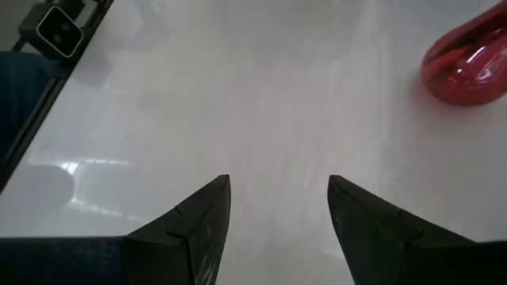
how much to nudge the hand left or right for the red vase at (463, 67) Probably 152 millimetres right.
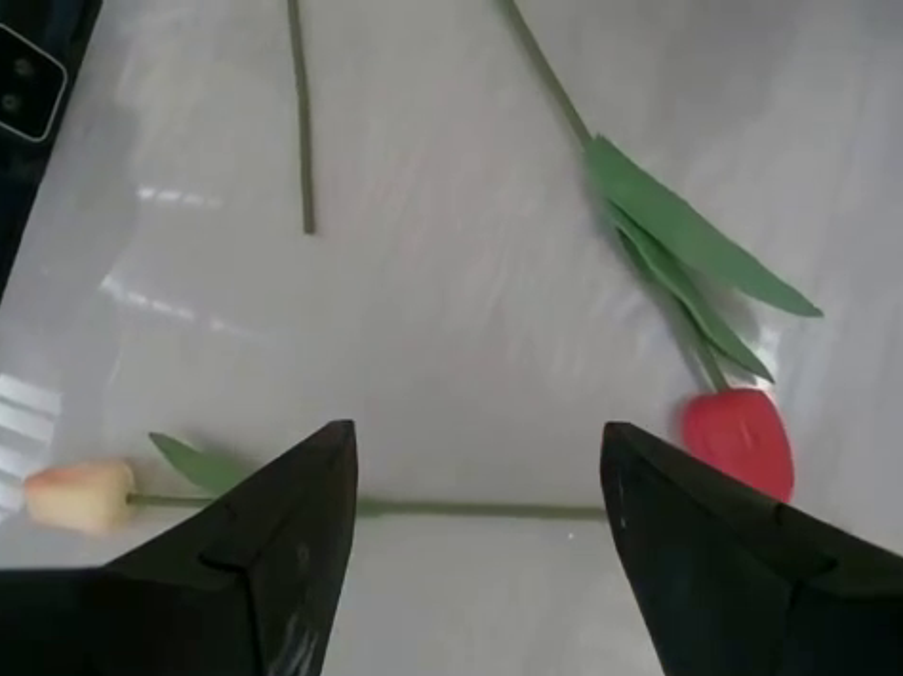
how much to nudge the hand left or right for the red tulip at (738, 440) Probably 100 millimetres right.
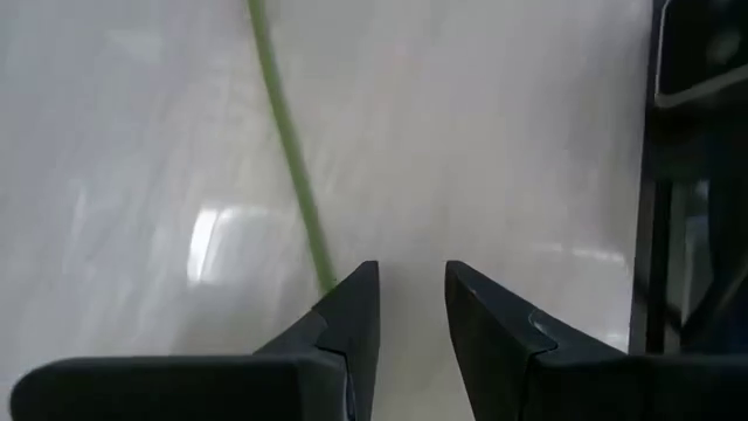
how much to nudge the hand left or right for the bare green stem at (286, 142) Probably 41 millimetres left.
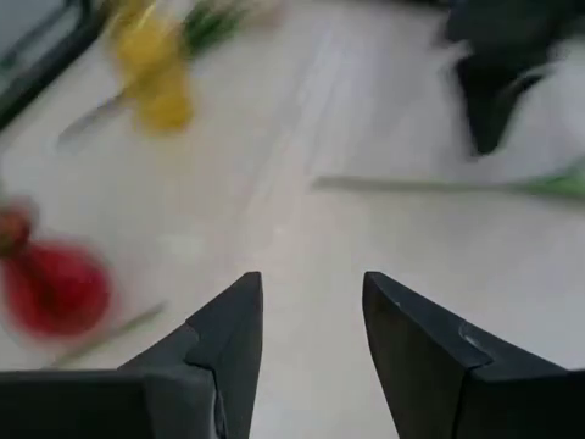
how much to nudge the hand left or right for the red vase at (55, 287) Probably 154 millimetres left.
